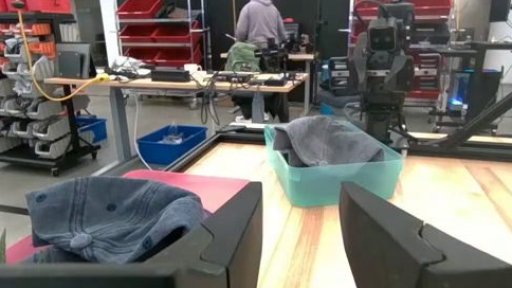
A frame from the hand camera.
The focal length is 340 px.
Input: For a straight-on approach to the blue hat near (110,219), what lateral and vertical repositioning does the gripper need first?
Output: Left 7.0 in; down 5.6 in.
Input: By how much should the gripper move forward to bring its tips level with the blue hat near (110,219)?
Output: Around 8.1 in.
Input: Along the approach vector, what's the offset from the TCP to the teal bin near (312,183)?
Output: Around 14.1 in.
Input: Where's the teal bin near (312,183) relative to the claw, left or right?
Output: Right.
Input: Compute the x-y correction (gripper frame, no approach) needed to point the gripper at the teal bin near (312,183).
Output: Right 1.9 in; down 7.0 in.
